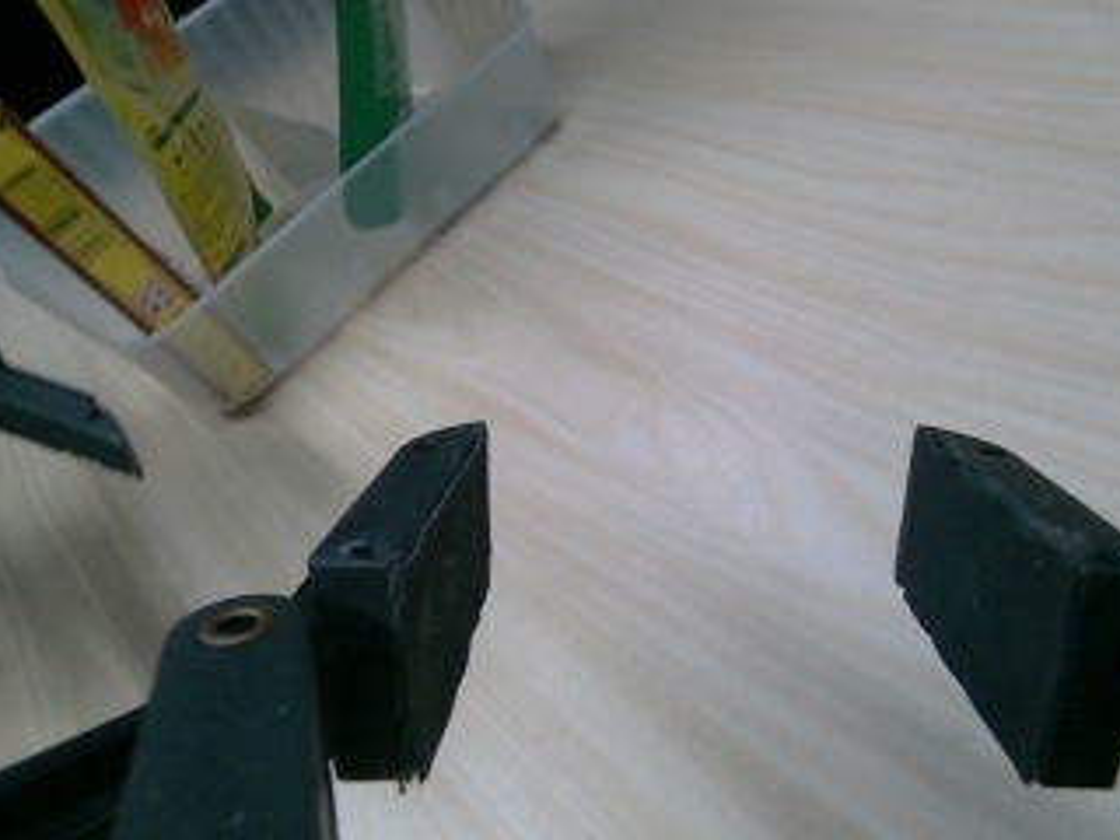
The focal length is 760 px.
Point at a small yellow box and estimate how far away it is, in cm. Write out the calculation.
Pixel: (64, 218)
Endpoints: (62, 278), (121, 219)
Span in the image = √((121 − 62)² + (278 − 219)²) = 83 px
Actual span ≈ 2.7 cm
Depth = focal length × actual span ÷ span in the image = 760 × 2.7 ÷ 83 = 24.7 cm
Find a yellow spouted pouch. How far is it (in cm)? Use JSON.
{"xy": [162, 120], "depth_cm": 26.4}
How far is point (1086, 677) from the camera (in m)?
0.070
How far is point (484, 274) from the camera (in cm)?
31.2
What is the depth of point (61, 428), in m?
0.192
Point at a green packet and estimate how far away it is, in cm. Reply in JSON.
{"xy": [376, 106], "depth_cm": 28.9}
